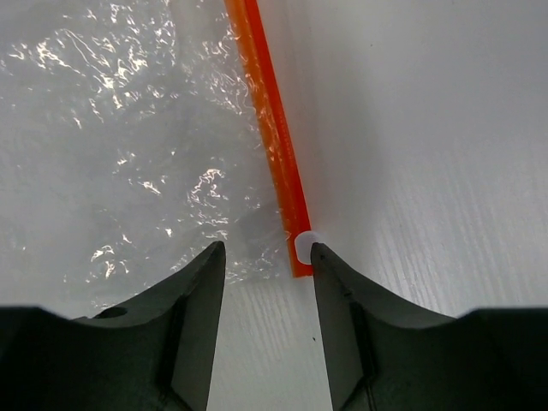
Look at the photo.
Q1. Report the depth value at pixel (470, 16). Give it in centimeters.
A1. 13.5 cm

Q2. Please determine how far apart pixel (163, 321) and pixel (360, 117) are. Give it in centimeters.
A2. 12.0 cm

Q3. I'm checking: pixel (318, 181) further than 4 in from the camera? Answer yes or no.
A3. Yes

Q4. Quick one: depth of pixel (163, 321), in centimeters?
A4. 6.7 cm

